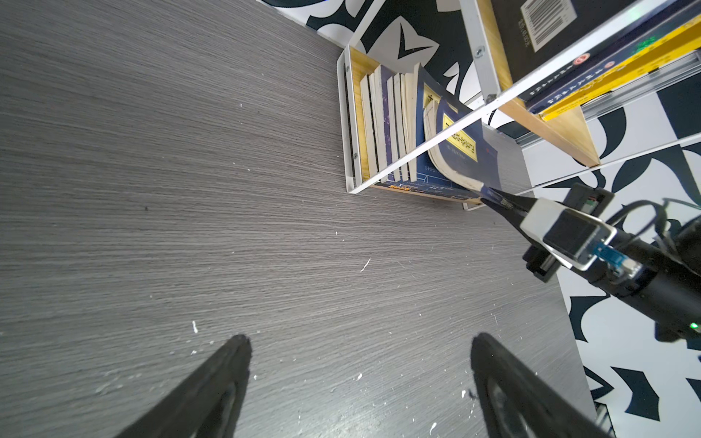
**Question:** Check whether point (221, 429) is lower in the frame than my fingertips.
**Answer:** yep

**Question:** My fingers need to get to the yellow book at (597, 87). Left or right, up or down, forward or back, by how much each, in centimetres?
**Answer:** 18.0 to the right, then 8.2 up, then 13.8 forward

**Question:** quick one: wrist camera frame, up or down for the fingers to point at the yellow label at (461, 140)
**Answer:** up

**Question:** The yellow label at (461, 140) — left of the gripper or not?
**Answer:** nope

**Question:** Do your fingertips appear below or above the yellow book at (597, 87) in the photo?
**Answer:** below

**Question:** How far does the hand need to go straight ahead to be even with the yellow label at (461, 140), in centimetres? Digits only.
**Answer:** 26.8

